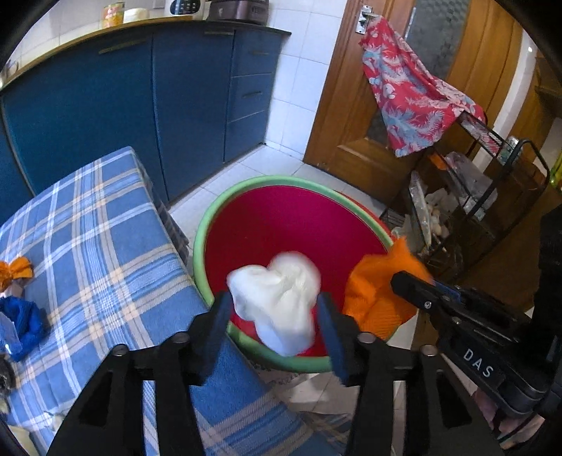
- farthest of the point at 105,330 and the point at 323,85: The point at 323,85.
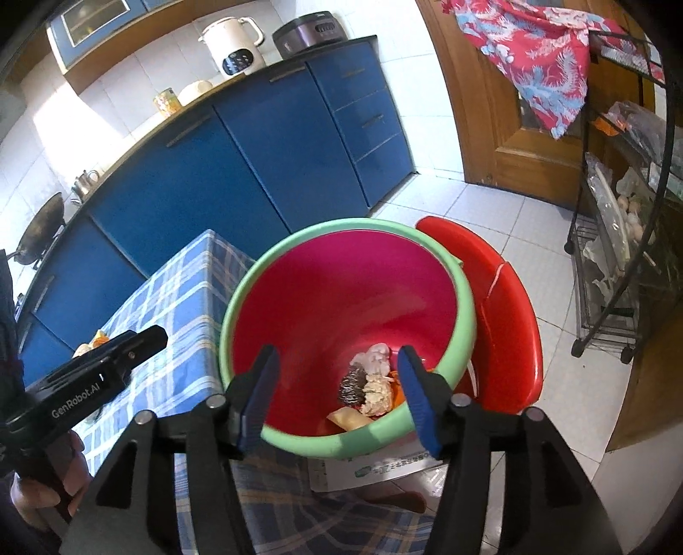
- farthest of the point at 167,134 and the point at 353,319: The point at 167,134.
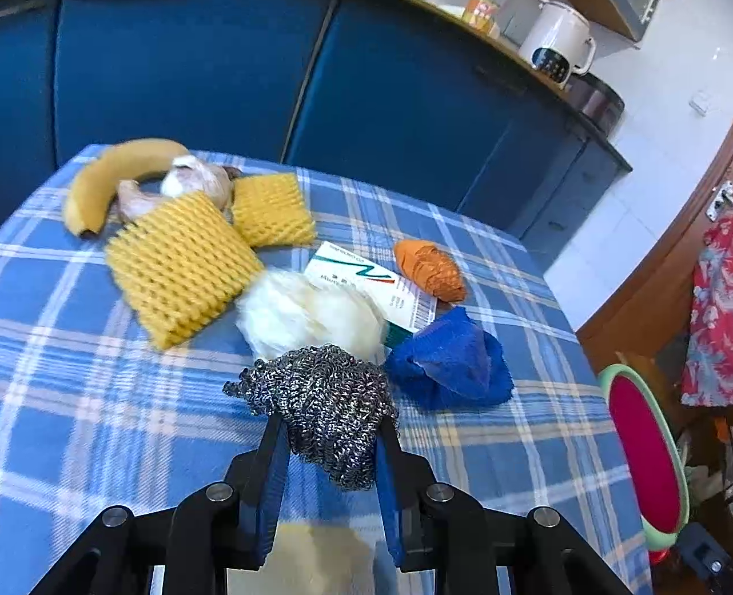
- farthest of the point at 387,60 and the point at 44,324: The point at 387,60.
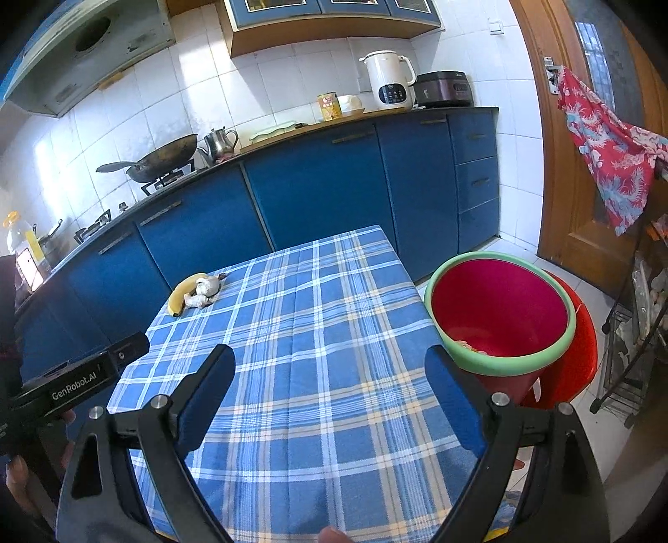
- farthest of the point at 379,340 and the point at 510,132: The point at 510,132.
